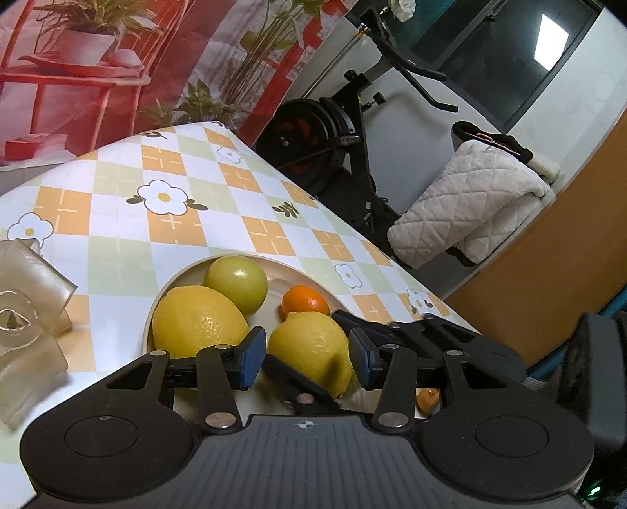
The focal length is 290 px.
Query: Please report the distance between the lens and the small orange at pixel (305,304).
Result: 23.6 centimetres
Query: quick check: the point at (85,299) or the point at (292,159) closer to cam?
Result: the point at (85,299)
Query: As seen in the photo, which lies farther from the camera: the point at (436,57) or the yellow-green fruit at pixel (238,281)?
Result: the point at (436,57)
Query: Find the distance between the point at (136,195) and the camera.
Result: 24.2 centimetres
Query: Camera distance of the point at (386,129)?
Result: 126.8 centimetres
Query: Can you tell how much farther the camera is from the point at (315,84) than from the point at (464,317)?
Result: 61.9 centimetres
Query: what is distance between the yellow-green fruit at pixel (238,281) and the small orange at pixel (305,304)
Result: 6.5 centimetres
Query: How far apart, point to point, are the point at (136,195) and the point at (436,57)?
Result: 159.1 centimetres
